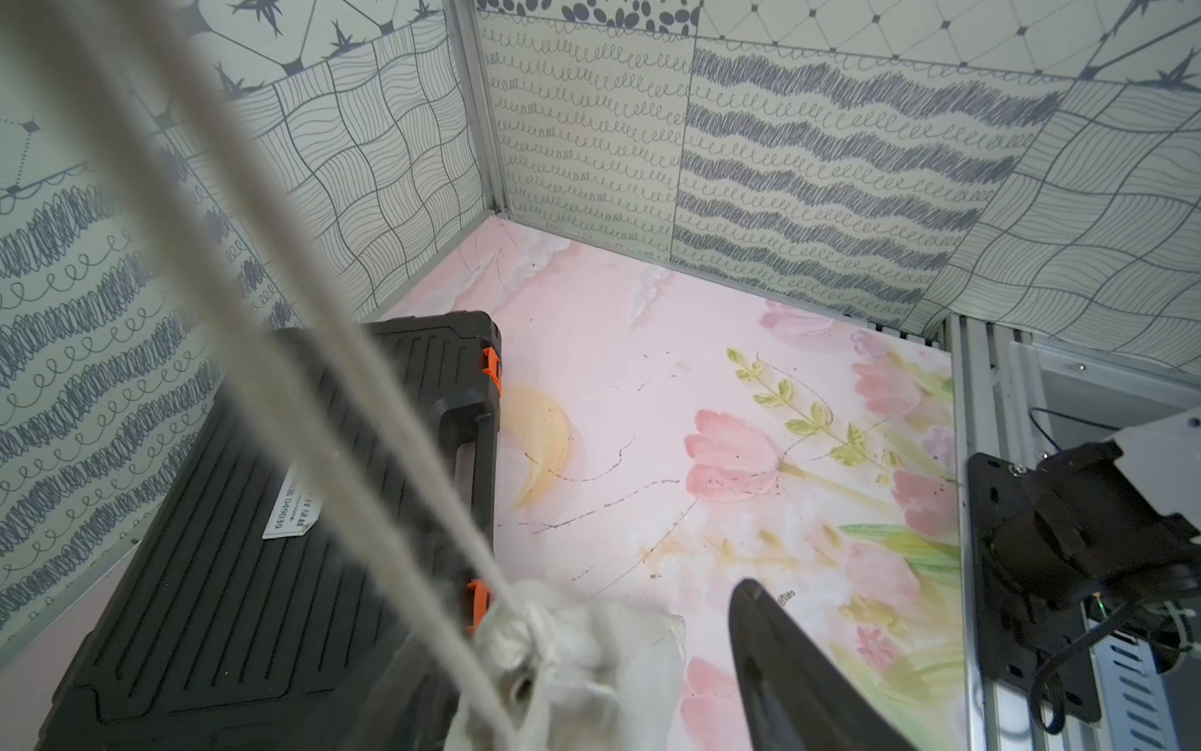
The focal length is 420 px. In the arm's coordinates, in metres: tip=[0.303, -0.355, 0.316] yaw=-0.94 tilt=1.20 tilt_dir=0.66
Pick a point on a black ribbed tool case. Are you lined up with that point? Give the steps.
Black ribbed tool case: pixel (239, 624)
Spot straight below the gripper: (622, 721)
Gap right in the image: about -0.264 m
Gap up in the image: about 0.045 m
Image right, in the arm's axes = (cos(yaw), sin(yaw)) = (cos(-0.94), sin(-0.94)) = (0.590, -0.808)
Image up, in the arm's axes = (-sin(yaw), cos(yaw)) = (0.808, 0.590)
Move = gap right * image right + gap up * image up = -0.264 * (0.590, -0.808) + 0.045 * (0.808, 0.590) = (-0.119, 0.240) m
New position = tip + move = (0.303, -0.355) + (-0.119, 0.240) = (0.184, -0.115) m
Length of the move = sqrt((-0.119)^2 + 0.240^2) = 0.268 m
Lined up (within 0.02 m)? 0.268 >= 0.02, so no
